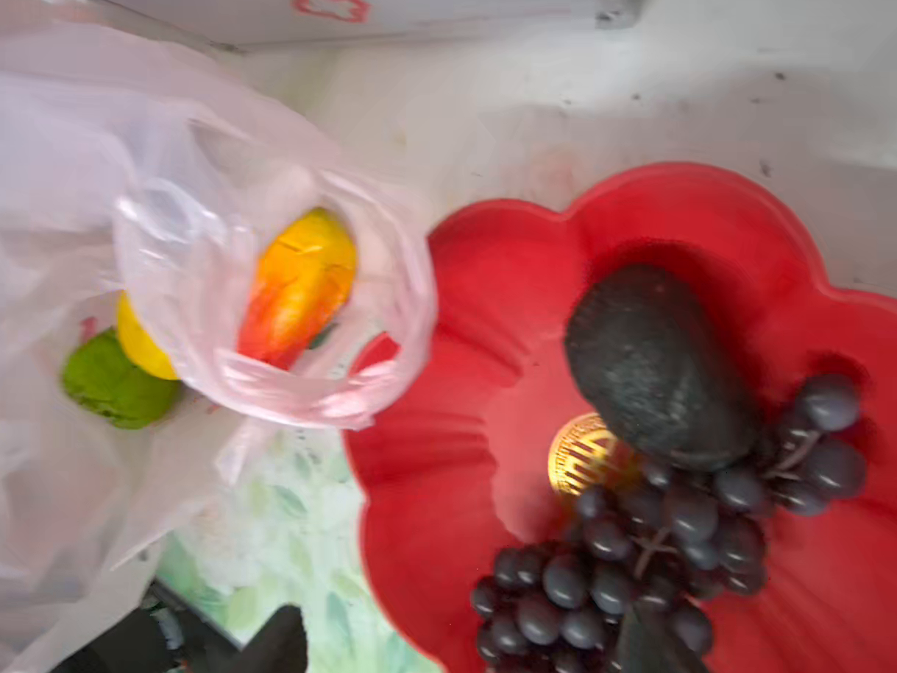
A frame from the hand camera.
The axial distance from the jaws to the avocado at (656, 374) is 8.4 centimetres.
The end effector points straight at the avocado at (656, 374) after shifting 6.4 centimetres right and 0.4 centimetres up.
